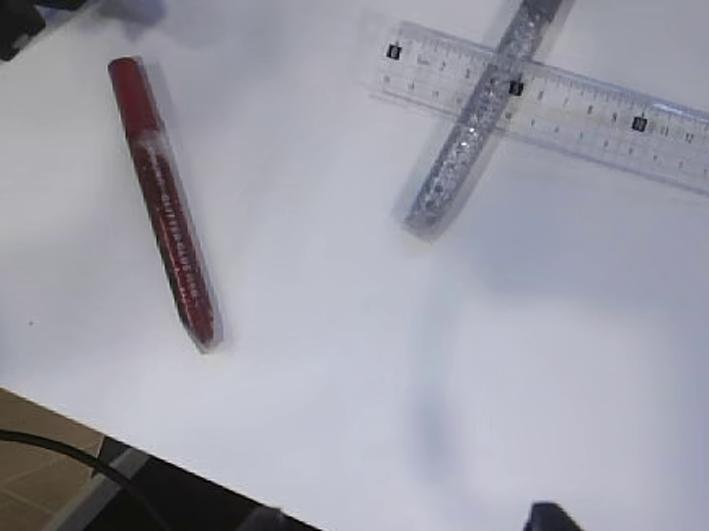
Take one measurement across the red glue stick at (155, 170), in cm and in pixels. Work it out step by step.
Physical span ≈ 13.1 cm
Edges: (122, 57), (207, 350)
Apparent span = √((207 − 122)² + (350 − 57)²) = 305 px
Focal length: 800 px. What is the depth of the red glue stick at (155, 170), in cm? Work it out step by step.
Depth = focal length × physical span ÷ apparent span = 800 × 13.1 ÷ 305 = 34.4 cm
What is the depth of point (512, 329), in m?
0.336
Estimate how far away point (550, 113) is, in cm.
32.6
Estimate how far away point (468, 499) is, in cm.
34.3
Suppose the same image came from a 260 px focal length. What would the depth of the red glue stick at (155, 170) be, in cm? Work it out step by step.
Depth = focal length × physical span ÷ apparent span = 260 × 13.1 ÷ 305 = 11.2 cm
